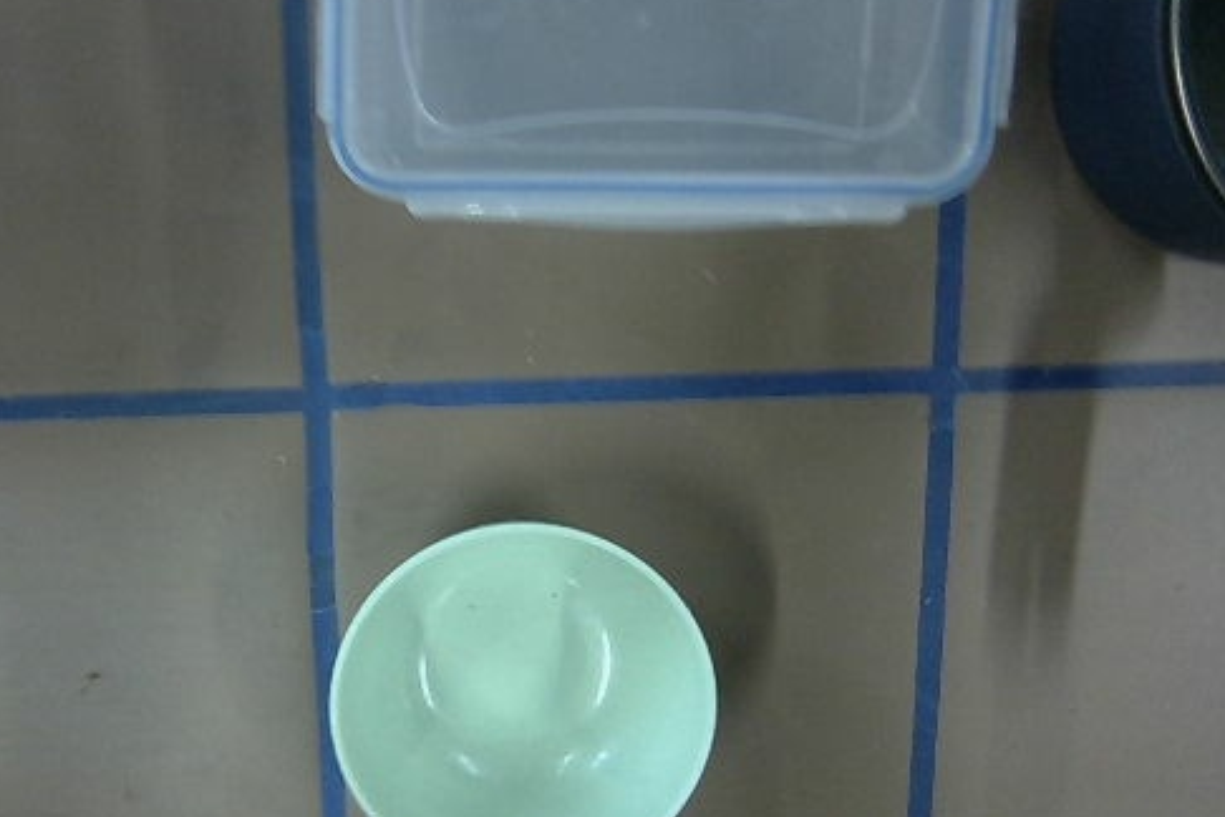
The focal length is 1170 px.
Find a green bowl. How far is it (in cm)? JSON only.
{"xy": [523, 692], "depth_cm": 46.3}
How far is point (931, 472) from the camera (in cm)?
44.8
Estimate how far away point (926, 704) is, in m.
0.465
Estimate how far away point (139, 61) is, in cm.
42.6
